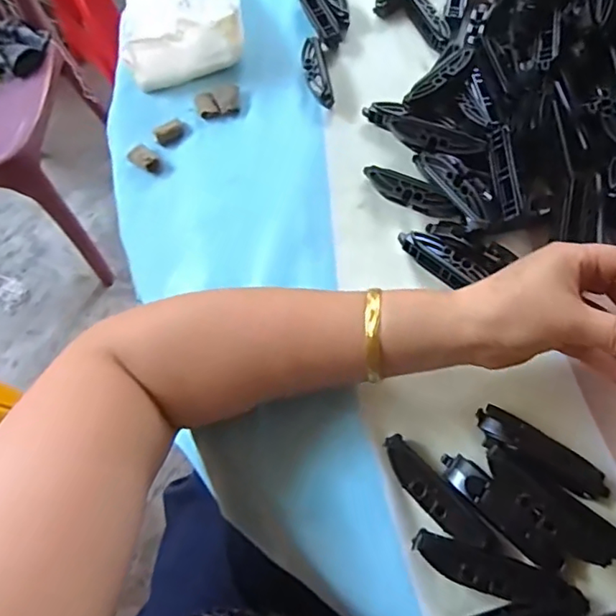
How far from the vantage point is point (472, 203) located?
14.55 inches

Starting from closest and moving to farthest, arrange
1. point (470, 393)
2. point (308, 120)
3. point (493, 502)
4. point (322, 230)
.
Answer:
point (493, 502) < point (470, 393) < point (322, 230) < point (308, 120)

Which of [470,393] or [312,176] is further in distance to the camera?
[312,176]

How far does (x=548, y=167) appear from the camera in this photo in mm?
384

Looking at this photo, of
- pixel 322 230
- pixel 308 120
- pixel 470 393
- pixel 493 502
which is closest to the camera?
pixel 493 502

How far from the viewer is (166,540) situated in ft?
1.587

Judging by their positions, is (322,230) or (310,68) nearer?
(322,230)

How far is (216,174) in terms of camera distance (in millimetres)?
451

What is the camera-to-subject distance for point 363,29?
1.618 feet

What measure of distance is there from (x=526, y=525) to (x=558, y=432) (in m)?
0.063

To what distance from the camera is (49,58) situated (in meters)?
1.139

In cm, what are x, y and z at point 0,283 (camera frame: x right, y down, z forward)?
(-75.1, -7.3, 151.2)

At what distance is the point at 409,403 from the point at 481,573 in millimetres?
98

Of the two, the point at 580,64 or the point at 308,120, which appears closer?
the point at 580,64

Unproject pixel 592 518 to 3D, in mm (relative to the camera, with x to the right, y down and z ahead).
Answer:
(151, 110, 298)

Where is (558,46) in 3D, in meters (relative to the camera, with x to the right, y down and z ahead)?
(0.193, -0.201, 0.391)

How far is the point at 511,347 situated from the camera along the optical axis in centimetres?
29.3

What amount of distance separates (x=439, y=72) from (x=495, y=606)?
36.1cm

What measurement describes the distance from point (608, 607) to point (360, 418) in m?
0.166

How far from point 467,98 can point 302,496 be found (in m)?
0.314

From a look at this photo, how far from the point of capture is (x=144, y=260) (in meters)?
0.436

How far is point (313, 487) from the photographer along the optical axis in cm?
36.4

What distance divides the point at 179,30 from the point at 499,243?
0.309m
